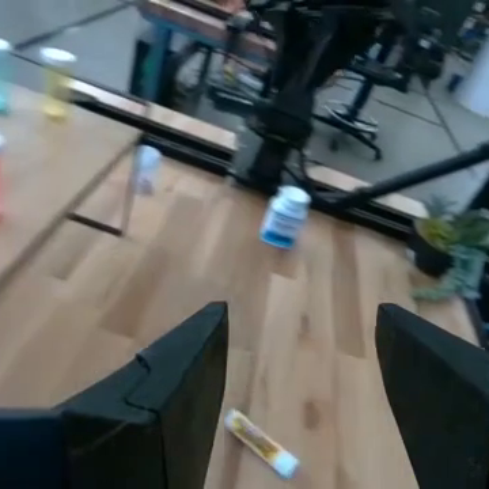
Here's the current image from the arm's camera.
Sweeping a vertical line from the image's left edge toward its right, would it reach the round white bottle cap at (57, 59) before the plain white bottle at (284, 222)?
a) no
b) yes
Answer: b)
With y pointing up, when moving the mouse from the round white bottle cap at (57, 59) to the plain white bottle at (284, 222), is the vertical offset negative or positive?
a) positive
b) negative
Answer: b)
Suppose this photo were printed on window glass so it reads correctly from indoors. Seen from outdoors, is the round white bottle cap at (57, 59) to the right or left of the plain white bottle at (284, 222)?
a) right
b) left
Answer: a)
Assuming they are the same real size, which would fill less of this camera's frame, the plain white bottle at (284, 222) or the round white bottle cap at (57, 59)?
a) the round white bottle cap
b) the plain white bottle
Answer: b)
